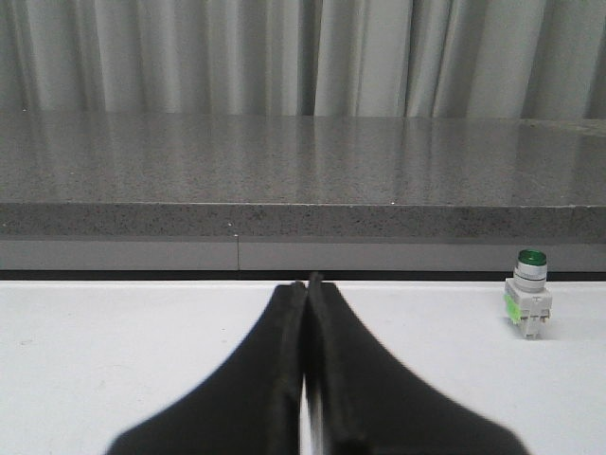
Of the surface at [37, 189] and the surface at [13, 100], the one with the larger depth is the surface at [13, 100].
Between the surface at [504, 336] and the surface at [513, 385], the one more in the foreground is the surface at [513, 385].
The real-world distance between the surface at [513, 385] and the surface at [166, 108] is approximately ninety-four centimetres.
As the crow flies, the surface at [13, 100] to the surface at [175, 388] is one hundred centimetres.
